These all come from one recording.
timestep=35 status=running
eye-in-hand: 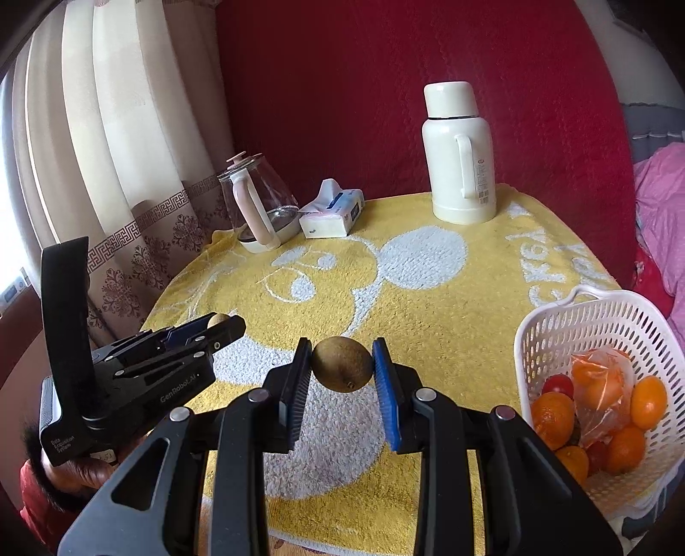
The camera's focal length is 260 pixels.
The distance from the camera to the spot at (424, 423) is 6.8 cm.
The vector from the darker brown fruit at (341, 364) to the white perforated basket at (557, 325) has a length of 17.4 cm.
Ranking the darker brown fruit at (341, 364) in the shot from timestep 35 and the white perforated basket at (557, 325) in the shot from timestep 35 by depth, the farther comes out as the white perforated basket.
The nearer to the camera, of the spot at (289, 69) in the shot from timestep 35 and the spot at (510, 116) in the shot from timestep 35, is the spot at (510, 116) in the shot from timestep 35.
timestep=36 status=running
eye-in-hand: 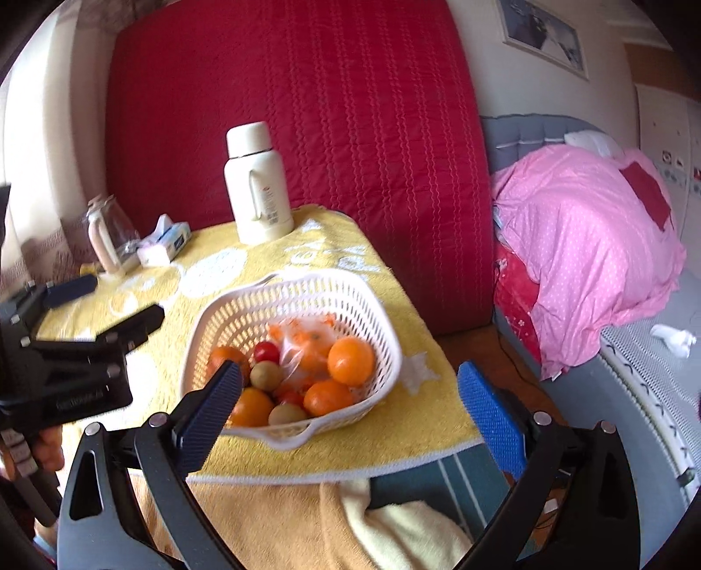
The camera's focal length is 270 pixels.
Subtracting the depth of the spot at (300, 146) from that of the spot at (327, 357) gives -70.0 cm.
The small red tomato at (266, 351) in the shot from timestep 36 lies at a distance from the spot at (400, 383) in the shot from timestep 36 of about 13.2 cm.
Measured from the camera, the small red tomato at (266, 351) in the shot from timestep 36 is 25.0 cm away.
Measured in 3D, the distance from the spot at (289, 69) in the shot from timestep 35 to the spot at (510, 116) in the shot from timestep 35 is 87.7 cm.
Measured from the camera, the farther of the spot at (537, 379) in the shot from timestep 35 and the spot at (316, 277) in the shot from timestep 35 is the spot at (316, 277) in the shot from timestep 35.
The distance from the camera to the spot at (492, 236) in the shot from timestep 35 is 34.9 cm.
